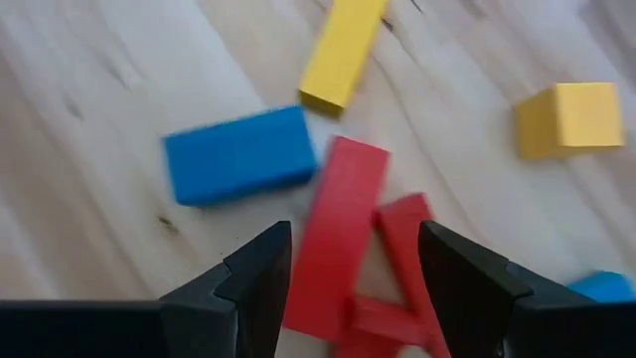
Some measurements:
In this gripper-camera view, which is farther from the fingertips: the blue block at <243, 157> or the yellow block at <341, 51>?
The yellow block
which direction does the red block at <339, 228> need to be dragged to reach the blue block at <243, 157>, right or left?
Left
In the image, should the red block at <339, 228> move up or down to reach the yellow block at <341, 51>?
Up
